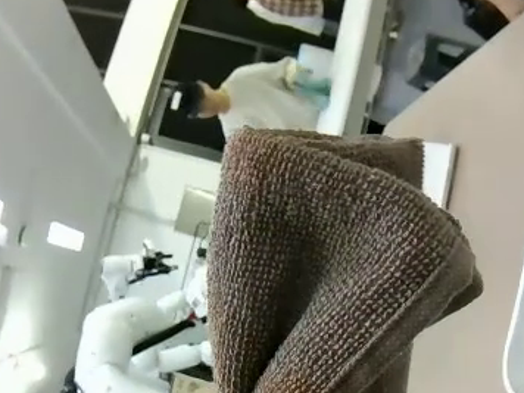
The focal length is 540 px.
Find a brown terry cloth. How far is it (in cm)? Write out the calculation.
Pixel: (336, 261)
Endpoints: (208, 298), (434, 321)
Apparent size = sqrt((434 - 208)**2 + (321 - 298)**2) = 227 px
True size ~ 5.4 cm
Depth = focal length * true size / apparent size = 540 * 5.4 / 227 = 12.8 cm
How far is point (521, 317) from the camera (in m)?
0.451
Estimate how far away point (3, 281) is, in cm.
356.8
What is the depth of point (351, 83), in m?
1.934
